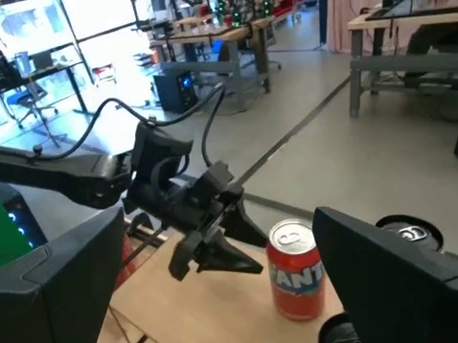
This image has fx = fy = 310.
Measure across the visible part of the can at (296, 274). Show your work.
True size ≈ 12.7 cm
Opposite edges: (289, 219), (303, 319)
Size in the image = sqrt((303 - 289)^2 + (319 - 219)^2) = 101 px
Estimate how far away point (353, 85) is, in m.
2.849
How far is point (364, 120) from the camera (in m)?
2.767
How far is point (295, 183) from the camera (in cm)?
223.2
